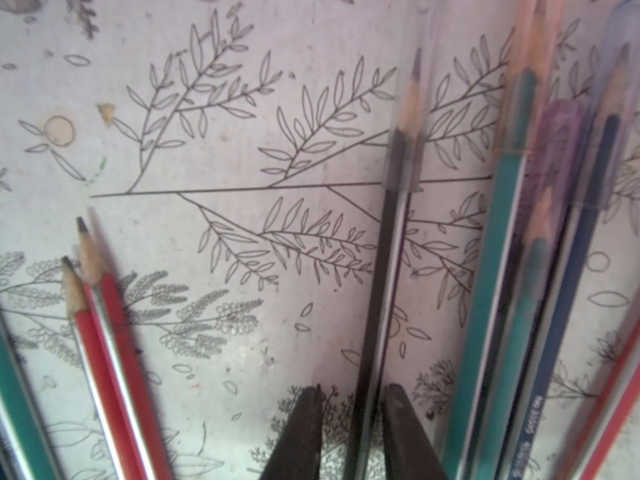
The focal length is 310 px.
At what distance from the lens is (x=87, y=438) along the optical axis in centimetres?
11.4

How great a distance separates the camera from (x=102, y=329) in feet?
0.323

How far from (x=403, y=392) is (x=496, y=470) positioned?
43 mm

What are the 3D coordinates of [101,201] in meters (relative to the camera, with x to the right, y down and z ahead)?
(-0.063, -0.011, 0.098)

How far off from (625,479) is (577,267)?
7.1 centimetres

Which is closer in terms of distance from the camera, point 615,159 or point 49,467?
point 615,159

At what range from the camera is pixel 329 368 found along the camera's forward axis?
0.323ft

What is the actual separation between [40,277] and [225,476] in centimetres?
8.3

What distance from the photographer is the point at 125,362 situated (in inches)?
3.99

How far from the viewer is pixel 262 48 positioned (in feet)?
0.278

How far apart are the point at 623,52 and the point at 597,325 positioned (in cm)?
7.1

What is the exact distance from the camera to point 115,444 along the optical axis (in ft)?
0.346

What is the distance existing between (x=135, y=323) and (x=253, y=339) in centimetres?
3.7

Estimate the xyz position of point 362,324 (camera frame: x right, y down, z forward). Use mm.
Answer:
(13, 24, 95)

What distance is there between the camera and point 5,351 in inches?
4.29

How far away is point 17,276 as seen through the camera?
10.6 cm

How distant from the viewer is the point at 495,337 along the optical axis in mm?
88

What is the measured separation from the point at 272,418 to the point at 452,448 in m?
0.057

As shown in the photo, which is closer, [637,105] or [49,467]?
[637,105]

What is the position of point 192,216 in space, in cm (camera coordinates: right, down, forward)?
(-3.7, -0.7, 9.5)
